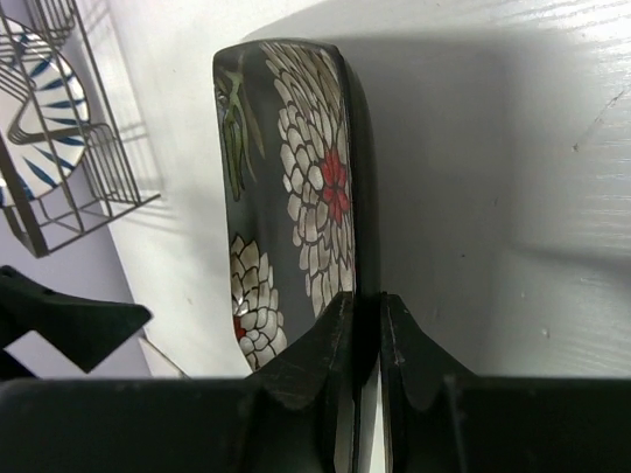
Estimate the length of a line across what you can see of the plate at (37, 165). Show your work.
Physical span ≈ 16.4 cm
Edges: (43, 41), (43, 194)
Span in pixels = 194 − 41 = 153 px
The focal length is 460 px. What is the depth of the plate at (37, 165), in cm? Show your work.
Depth = focal length × physical span ÷ span in pixels = 460 × 16.4 ÷ 153 = 49.3 cm
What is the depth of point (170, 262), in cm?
50.1
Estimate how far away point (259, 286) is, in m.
0.208
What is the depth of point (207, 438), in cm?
3.2
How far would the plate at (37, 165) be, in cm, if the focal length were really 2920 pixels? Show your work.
Depth = focal length × physical span ÷ span in pixels = 2920 × 16.4 ÷ 153 = 313.0 cm
